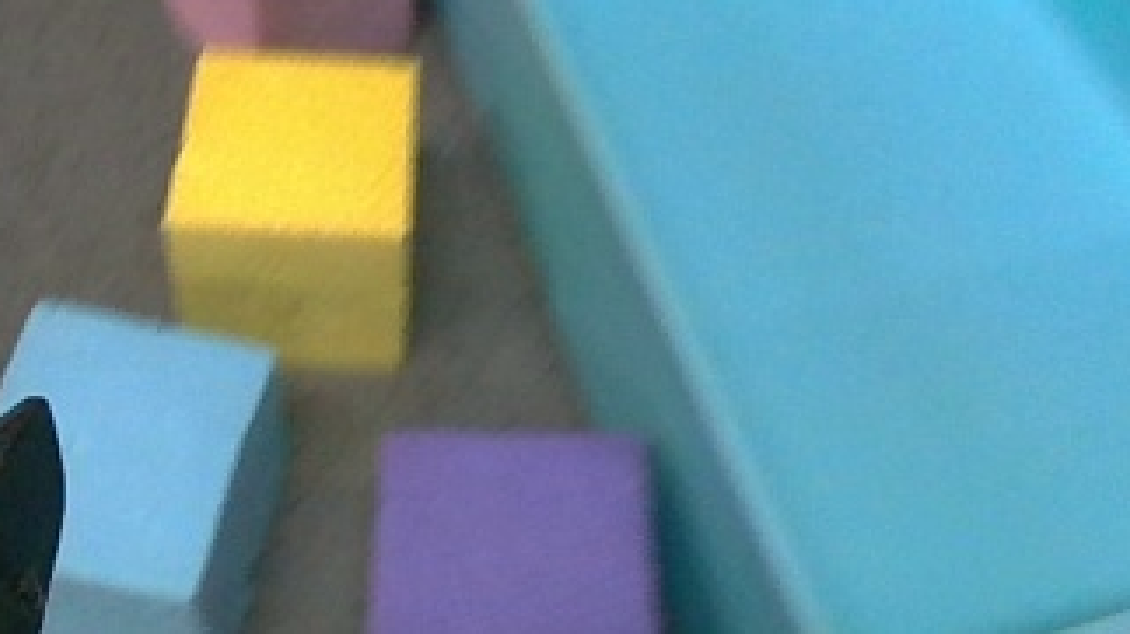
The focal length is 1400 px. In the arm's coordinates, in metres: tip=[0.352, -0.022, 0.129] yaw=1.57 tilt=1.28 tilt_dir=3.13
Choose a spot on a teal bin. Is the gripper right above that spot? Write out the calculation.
Teal bin: pixel (963, 124)
Spot straight below the gripper: below the picture
Offset right in the picture ≈ 0.152 m
Offset up in the picture ≈ 0.263 m
Picture right, in the arm's axes = (cos(yaw), sin(yaw)) = (cos(1.57), sin(1.57)) = (0.001, 1.000)
Picture up, in the arm's axes = (-sin(yaw), cos(yaw)) = (-1.000, 0.001)
Move = offset right × picture right + offset up × picture up = 0.152 × (0.001, 1.000) + 0.263 × (-1.000, 0.001) = (-0.263, 0.152) m
New position = tip + move = (0.352, -0.022) + (-0.263, 0.152) = (0.089, 0.130) m
Distance to move = √((-0.263)² + 0.152²) = 0.304 m
Lined up (within 0.02 m)? 0.304 ≥ 0.02, so no
